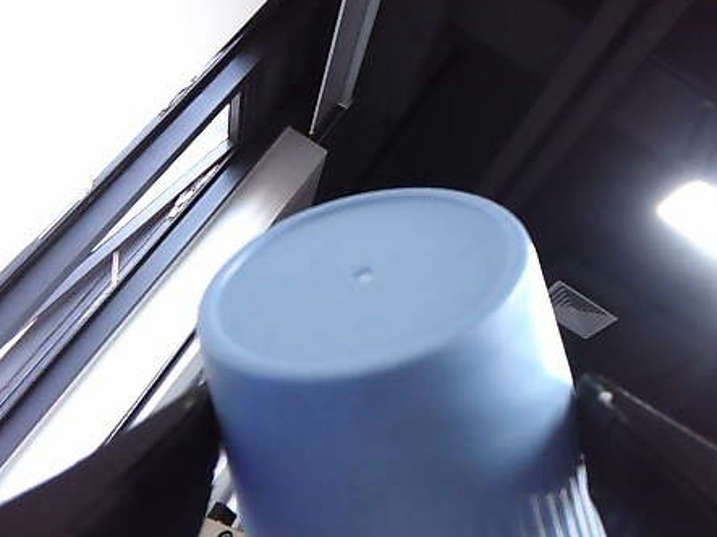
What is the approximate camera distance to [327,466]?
105 millimetres

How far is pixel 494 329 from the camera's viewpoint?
0.10 metres

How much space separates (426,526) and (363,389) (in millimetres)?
23

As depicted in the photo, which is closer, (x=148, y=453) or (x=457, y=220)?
(x=148, y=453)

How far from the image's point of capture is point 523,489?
0.11 meters

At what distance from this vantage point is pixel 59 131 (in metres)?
1.11

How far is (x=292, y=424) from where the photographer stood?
10.4cm

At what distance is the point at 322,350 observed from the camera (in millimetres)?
104

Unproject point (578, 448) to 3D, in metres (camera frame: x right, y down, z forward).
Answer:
(0.036, 0.030, 0.121)

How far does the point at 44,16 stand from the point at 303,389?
0.95 meters

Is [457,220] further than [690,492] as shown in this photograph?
Yes

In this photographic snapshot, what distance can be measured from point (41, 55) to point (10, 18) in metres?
0.09

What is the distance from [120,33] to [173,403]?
3.459ft

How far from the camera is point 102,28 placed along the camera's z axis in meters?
1.02

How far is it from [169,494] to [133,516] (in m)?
0.01

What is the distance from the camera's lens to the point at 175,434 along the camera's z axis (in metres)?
0.11

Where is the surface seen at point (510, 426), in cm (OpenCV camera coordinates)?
(2.2, 2.3, 10.6)

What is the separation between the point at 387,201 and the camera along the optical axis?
13.4 centimetres

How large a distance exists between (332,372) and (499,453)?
0.03 metres

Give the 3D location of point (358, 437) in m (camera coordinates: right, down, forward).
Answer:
(0.000, 0.023, 0.102)
